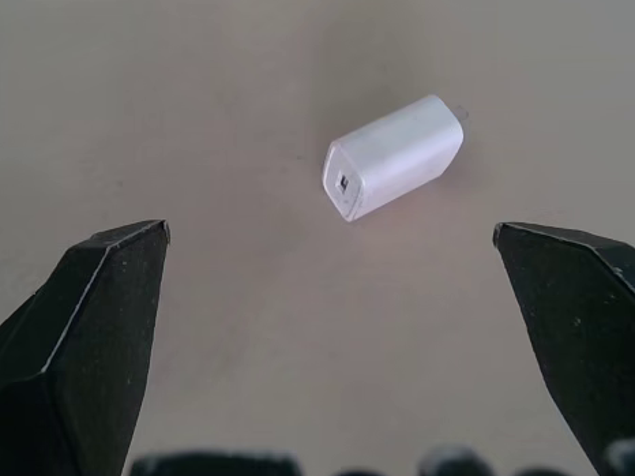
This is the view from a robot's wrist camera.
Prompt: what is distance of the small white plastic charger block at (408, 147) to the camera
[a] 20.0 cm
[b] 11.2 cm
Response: a

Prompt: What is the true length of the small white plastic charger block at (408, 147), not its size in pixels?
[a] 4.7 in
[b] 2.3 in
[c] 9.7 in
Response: b

